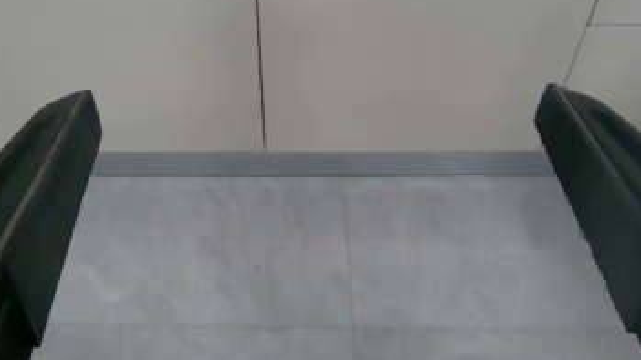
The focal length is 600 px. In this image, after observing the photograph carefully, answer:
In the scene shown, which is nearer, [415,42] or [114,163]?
[415,42]

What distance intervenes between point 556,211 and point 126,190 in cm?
71.3

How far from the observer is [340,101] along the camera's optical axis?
0.85 meters

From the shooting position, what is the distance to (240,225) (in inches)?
38.32

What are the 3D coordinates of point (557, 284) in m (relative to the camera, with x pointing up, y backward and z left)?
(-0.149, -0.904, -0.339)

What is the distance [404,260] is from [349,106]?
25.3 cm

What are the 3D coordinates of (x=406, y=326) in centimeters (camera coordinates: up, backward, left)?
(-20.1, -85.7, -11.4)

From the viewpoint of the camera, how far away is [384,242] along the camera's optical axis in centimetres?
95.8

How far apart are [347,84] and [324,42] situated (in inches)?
3.16

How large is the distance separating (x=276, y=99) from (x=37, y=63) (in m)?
0.33

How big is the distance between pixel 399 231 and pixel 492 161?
207mm

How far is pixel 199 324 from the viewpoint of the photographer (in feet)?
2.78

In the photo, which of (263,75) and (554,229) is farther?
(554,229)

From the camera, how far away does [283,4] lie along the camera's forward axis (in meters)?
0.72

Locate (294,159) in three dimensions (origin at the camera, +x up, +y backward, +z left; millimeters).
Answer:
(35, -1019, 49)

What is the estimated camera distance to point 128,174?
1.03 meters

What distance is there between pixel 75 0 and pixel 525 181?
2.508 ft

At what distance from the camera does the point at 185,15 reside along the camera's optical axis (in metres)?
0.72

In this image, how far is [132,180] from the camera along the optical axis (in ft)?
3.37

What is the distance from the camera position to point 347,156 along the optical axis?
1.01 m
